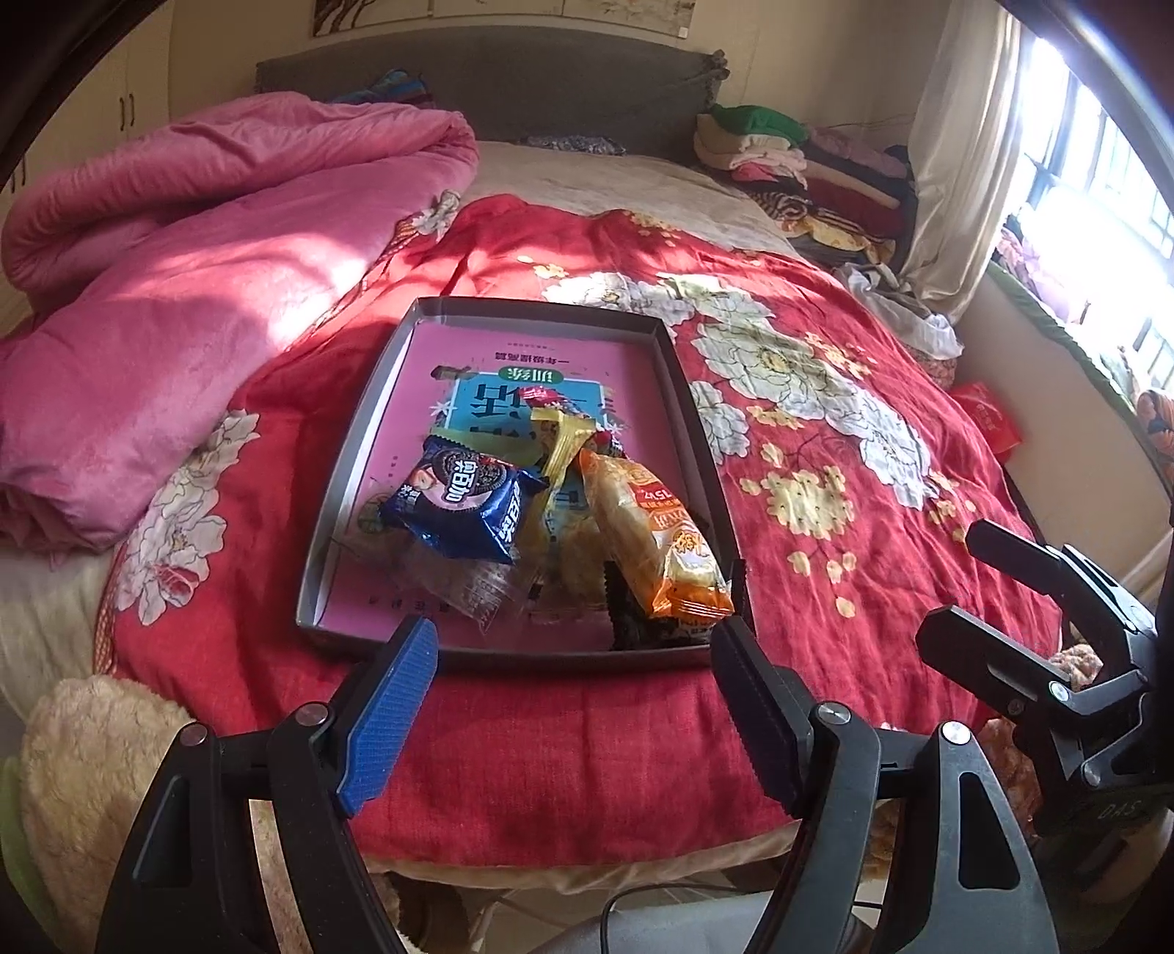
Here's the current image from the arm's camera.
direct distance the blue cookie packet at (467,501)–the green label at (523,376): 18.8 cm
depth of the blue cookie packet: 19.0 cm
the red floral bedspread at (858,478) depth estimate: 32.6 cm
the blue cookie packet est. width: 5.5 cm
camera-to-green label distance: 34.9 cm
